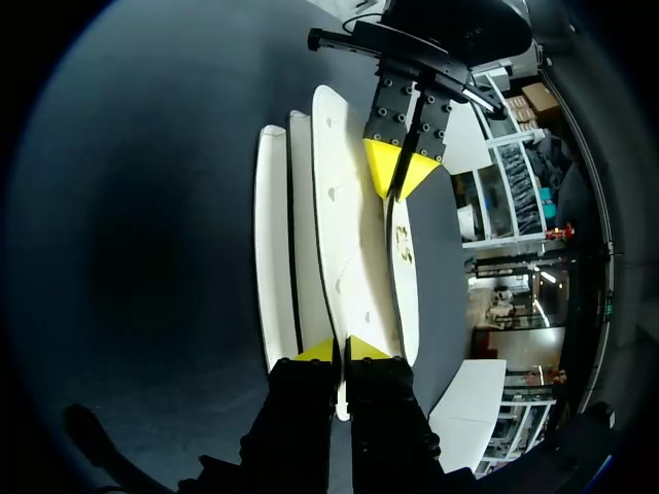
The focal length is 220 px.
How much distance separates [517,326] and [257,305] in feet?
13.011

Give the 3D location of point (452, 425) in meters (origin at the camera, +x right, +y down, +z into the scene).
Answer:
(0.222, 0.338, 0.289)

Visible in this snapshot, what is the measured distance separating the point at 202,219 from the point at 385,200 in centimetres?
12.1

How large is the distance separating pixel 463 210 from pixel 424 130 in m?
2.395

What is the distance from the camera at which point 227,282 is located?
0.118 m

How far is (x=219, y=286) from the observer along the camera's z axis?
114mm

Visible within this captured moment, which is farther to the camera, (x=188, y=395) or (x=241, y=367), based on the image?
(x=241, y=367)

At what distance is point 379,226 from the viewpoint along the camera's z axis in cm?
14.9

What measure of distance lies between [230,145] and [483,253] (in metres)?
2.754

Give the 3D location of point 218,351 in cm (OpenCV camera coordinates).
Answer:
(-7.3, 5.8, 10.6)

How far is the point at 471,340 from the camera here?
3.164 metres

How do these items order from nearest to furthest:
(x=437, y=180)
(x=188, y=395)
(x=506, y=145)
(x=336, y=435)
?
1. (x=188, y=395)
2. (x=336, y=435)
3. (x=437, y=180)
4. (x=506, y=145)

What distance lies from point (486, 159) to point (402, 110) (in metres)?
0.528

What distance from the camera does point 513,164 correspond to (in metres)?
1.736

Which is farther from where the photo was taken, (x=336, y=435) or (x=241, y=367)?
(x=336, y=435)

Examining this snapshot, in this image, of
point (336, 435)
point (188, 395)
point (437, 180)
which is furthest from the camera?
point (437, 180)

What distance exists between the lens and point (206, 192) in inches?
4.39

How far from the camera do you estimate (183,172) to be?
100mm

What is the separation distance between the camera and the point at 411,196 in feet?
1.071

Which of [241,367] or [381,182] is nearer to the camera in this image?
[241,367]

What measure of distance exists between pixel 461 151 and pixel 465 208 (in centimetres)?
200.1

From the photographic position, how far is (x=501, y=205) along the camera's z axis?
192.2 cm

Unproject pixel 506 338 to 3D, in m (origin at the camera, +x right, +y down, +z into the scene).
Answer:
(2.678, 1.346, 2.585)
